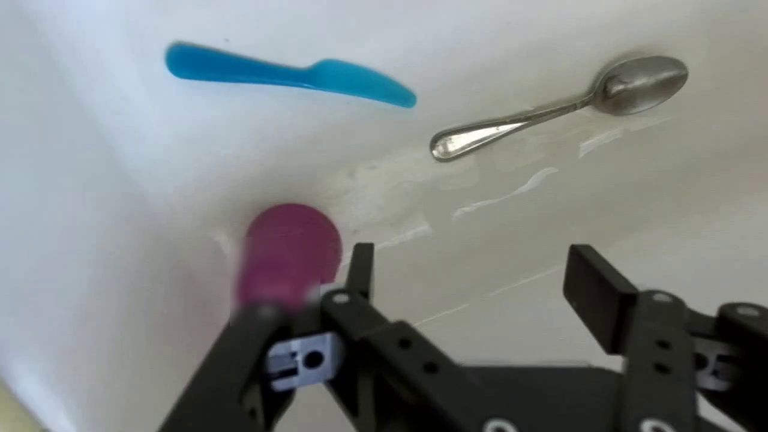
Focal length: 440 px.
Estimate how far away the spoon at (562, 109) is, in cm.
33.7
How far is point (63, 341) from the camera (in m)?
0.22
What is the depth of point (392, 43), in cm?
31.6
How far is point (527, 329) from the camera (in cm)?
35.5
